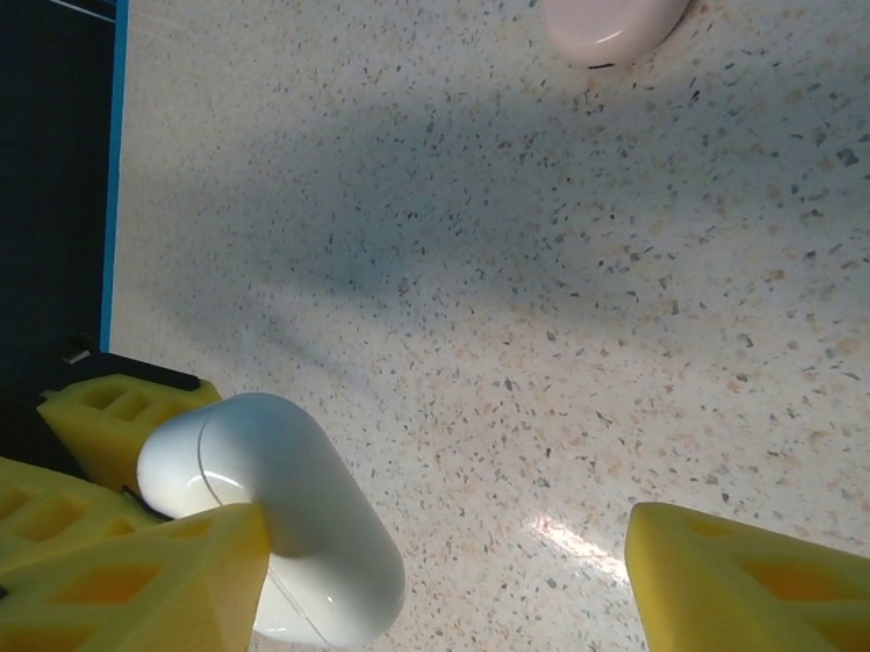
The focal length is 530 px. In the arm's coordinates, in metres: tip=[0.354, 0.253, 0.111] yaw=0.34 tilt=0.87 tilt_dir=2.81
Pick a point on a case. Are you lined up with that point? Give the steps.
Case: at (279, 523)
Going straight down, the gripper lands at: (663, 448)
Gap right in the image ≈ -0.021 m
Gap up in the image ≈ 0.001 m
Image right, in the arm's axes = (cos(yaw), sin(yaw)) = (cos(0.34), sin(0.34)) = (0.943, 0.333)
Image up, in the arm's axes = (-sin(yaw), cos(yaw)) = (-0.333, 0.943)
Move = gap right × image right + gap up × image up = -0.021 × (0.943, 0.333) + 0.001 × (-0.333, 0.943) = (-0.020, -0.006) m
Goal = tip + move = (0.354, 0.253) + (-0.020, -0.006) = (0.334, 0.247) m
Length of the move = √((-0.020)² + (-0.006)²) = 0.021 m
Lined up (within 0.02 m)? 0.021 ≥ 0.02, so no
